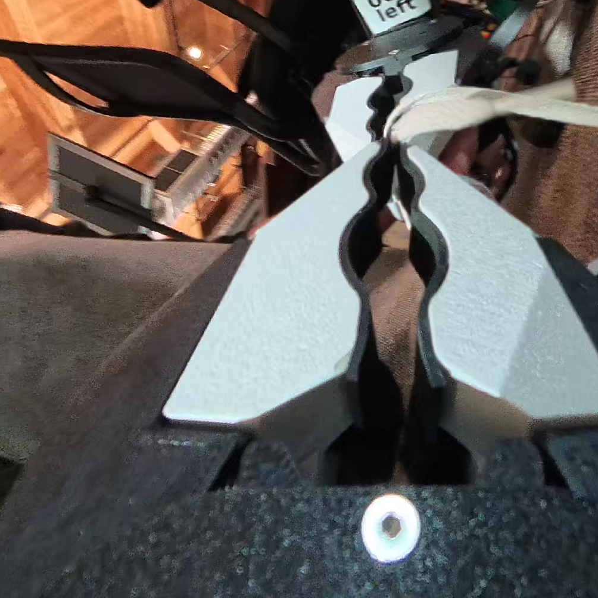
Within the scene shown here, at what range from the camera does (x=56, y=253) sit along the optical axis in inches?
12.32

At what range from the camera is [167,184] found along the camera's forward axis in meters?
4.835

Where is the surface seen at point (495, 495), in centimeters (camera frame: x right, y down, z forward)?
(2.2, 2.1, 5.4)

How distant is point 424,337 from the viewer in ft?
0.248

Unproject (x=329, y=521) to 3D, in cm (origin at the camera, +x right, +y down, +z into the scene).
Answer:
(0.4, 2.2, 5.6)

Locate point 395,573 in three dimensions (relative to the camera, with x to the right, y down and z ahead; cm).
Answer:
(1.0, 2.6, 5.2)

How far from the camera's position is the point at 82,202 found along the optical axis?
137.4 centimetres

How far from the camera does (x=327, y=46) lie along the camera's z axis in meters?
0.903

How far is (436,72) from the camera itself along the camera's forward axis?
0.188 metres

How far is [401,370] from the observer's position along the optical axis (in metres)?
0.190

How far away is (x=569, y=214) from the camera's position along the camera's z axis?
49.4cm

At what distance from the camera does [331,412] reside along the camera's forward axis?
0.076 m
